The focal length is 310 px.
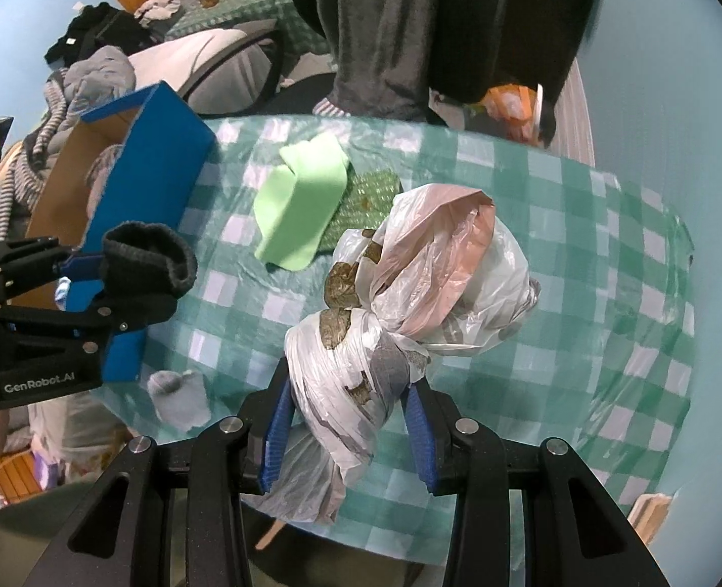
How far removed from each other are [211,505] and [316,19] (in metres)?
0.728

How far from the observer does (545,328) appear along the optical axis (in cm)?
21.7

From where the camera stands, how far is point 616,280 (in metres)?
0.209

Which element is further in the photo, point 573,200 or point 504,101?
point 504,101

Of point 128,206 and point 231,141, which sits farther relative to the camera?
point 231,141

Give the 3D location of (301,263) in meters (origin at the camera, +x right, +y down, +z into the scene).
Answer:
(-0.050, -0.025, 0.261)

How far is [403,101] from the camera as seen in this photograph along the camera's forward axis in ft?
1.589

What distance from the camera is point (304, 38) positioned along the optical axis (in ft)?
3.740

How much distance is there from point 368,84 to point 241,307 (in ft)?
1.635

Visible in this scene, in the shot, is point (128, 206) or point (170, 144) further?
point (170, 144)

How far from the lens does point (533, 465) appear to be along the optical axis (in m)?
0.065

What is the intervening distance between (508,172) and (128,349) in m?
0.412

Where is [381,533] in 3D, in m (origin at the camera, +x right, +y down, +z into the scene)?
(0.020, 0.201, 0.205)

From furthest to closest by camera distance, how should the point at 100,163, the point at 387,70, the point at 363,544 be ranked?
the point at 387,70 > the point at 100,163 > the point at 363,544

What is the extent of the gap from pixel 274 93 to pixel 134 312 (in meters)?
0.702

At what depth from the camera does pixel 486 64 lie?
308 mm

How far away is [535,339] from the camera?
21.7 cm

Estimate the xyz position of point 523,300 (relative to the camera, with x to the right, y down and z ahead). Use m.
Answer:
(0.059, 0.003, 0.102)

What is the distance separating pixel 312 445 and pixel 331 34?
26.44 inches

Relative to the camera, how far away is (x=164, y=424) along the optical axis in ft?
0.842

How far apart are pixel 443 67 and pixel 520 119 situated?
35.9 centimetres

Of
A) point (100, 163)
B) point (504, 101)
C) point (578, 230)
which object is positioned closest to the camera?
point (578, 230)

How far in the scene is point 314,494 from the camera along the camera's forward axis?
0.311 ft
